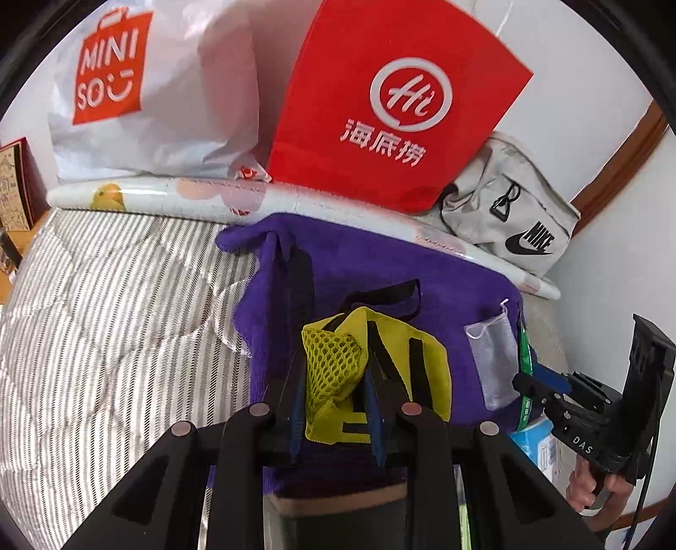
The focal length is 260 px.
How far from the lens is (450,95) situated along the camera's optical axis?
0.185 meters

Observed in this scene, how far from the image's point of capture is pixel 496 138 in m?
0.259

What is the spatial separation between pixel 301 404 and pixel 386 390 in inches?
1.24

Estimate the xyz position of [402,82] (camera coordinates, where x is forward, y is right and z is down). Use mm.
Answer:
(179, 66, -200)

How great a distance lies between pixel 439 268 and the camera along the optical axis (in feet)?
0.919

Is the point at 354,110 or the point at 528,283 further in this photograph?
the point at 528,283

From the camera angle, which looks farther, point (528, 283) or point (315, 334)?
point (528, 283)

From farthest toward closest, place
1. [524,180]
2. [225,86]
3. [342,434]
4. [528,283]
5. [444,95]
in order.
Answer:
[528,283], [524,180], [444,95], [225,86], [342,434]

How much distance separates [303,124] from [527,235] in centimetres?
36.6

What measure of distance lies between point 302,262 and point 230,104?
164 millimetres

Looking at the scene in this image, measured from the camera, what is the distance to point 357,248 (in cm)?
24.5

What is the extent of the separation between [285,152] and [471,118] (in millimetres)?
213

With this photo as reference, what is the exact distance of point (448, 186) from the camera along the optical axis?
0.332m

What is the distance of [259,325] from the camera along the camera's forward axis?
163 mm

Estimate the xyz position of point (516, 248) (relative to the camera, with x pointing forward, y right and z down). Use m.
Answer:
(0.341, 0.296, -0.074)

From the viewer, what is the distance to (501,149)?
26.3 cm

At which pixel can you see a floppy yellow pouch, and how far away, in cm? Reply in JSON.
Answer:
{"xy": [334, 365], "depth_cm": 10.4}

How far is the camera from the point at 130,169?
0.164m
